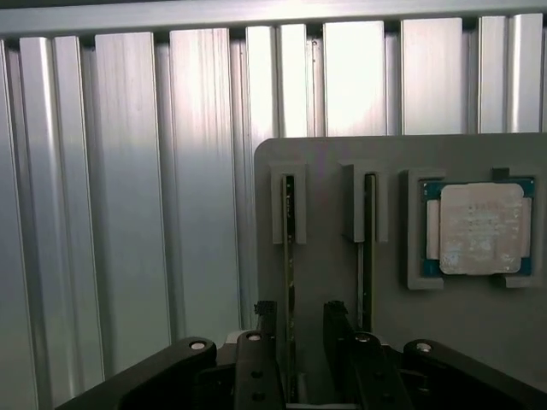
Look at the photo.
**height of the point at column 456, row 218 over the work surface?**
~2.3 centimeters

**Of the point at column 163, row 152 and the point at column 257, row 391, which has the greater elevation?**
the point at column 257, row 391

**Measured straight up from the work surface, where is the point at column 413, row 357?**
~8.6 centimeters

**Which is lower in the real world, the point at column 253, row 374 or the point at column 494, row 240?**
the point at column 494, row 240

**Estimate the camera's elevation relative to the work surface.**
~18.1 centimeters

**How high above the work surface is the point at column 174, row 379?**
~9.8 centimeters

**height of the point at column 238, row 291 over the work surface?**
~0.0 centimeters

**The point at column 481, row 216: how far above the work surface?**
~2.4 centimeters

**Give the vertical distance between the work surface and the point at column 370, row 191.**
~3.4 centimeters

